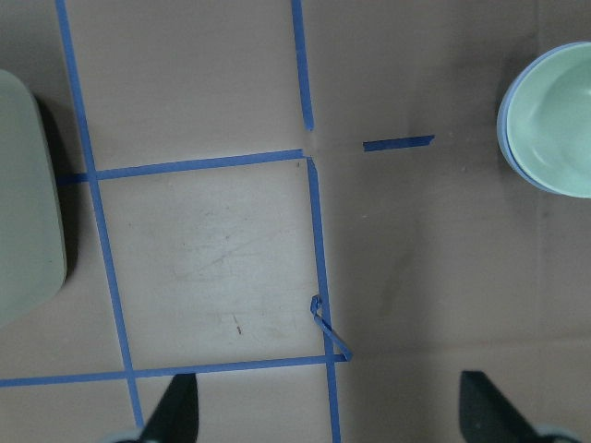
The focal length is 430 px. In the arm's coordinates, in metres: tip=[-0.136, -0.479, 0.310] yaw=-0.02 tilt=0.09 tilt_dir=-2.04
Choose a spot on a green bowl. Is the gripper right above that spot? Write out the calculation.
Green bowl: pixel (548, 110)
Going straight down, the gripper lands at: (321, 220)
Offset right in the image: about 0.227 m
Offset up in the image: about 0.115 m
Image right, in the arm's axes = (cos(yaw), sin(yaw)) = (cos(-0.02), sin(-0.02)) = (1.000, -0.020)
Image up, in the arm's axes = (-sin(yaw), cos(yaw)) = (0.020, 1.000)
Move = offset right * image right + offset up * image up = 0.227 * (1.000, -0.020) + 0.115 * (0.020, 1.000) = (0.229, 0.110) m
New position = tip + move = (-0.136, -0.479) + (0.229, 0.110) = (0.093, -0.369) m
Length of the move = sqrt(0.229^2 + 0.110^2) = 0.254 m
Lined up (within 0.02 m)? 0.254 >= 0.02, so no
